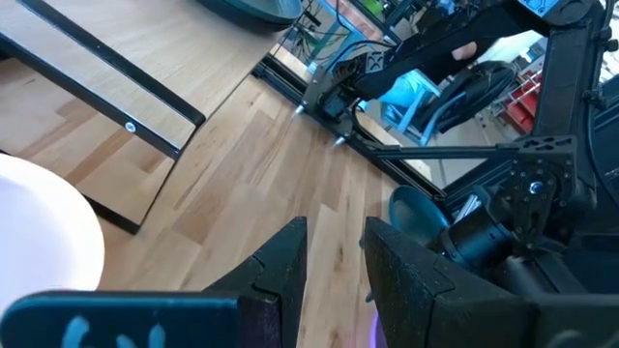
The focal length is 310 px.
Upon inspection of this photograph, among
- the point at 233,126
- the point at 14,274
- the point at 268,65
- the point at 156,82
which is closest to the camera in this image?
the point at 156,82

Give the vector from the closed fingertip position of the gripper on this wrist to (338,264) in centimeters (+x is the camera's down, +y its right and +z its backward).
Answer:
(10.9, 3.0, -35.0)

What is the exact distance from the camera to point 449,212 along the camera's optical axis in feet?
2.425

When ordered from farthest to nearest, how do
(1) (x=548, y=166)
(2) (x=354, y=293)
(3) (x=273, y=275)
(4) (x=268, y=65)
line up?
(4) (x=268, y=65)
(2) (x=354, y=293)
(1) (x=548, y=166)
(3) (x=273, y=275)

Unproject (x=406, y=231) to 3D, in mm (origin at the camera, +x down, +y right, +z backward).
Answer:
(108, 188, -619)

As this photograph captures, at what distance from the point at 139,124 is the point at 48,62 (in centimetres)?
6.2

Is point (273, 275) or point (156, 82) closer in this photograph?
point (273, 275)

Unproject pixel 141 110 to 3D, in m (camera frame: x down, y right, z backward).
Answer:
(-0.045, -0.116, -0.212)

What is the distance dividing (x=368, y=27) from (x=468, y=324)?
1701 mm

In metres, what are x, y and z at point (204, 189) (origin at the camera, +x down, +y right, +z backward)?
(0.016, -0.133, -0.390)

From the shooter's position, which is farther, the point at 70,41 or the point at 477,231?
the point at 477,231

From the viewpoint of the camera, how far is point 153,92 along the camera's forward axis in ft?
0.610

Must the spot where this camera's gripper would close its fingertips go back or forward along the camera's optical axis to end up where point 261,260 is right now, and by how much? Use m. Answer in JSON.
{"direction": "back", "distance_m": 0.037}

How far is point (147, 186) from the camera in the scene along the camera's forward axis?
346 mm

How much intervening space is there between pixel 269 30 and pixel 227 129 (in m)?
0.161

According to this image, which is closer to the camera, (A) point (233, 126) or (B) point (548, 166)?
(B) point (548, 166)

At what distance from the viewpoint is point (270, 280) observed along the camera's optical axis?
0.063 m

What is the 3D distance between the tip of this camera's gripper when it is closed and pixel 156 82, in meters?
0.153

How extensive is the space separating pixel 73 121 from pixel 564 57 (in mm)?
521

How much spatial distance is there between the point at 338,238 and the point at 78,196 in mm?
339

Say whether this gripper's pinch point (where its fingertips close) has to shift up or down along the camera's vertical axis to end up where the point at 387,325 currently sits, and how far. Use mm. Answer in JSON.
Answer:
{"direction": "down", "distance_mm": 21}

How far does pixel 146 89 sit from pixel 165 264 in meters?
0.194

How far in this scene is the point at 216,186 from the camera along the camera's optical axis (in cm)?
40.4

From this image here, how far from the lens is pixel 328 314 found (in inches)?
15.55

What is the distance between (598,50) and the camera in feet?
1.027

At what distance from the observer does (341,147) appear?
661 mm

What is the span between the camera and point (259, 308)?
0.042 metres
